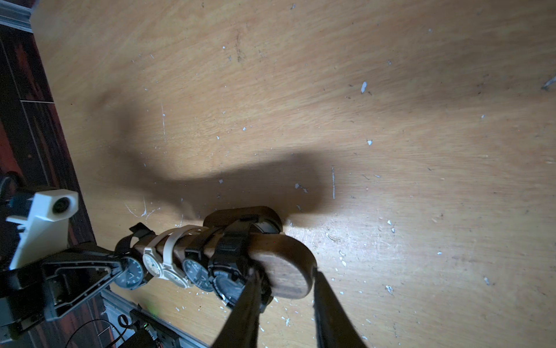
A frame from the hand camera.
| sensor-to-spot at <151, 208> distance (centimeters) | 37.9 |
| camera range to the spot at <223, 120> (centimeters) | 25.1 |
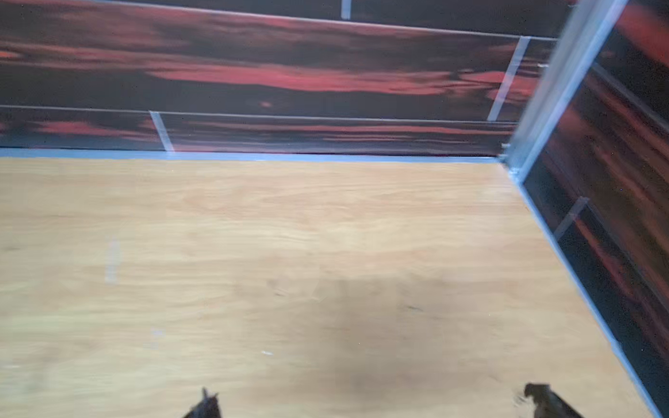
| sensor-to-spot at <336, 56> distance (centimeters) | 39.8 |
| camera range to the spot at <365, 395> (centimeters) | 24.8 |
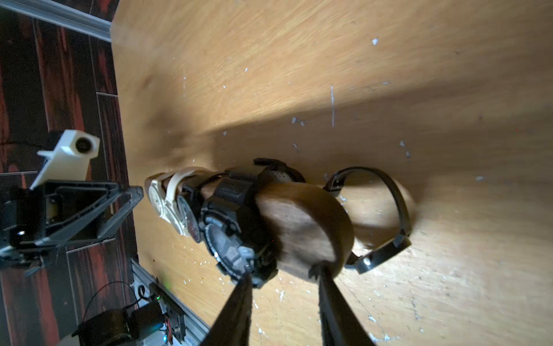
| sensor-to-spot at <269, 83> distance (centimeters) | 20.6 |
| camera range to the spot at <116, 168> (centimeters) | 65.8 |
